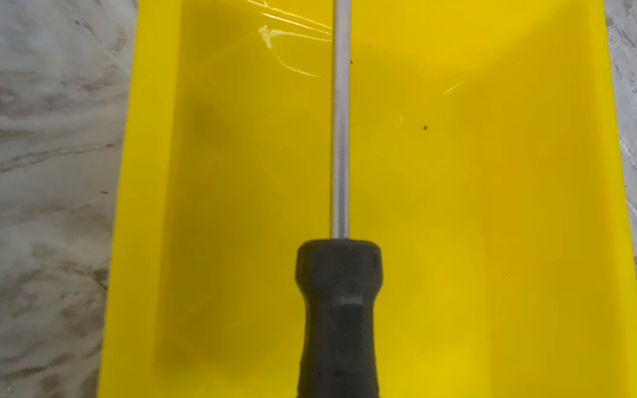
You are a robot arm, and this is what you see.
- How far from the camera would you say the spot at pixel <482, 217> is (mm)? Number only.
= 206
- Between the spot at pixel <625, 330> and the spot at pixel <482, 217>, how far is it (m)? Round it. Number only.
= 0.08
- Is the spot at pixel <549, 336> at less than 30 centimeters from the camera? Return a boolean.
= true
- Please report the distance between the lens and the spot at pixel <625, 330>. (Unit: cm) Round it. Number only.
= 14
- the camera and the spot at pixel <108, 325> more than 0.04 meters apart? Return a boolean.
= true
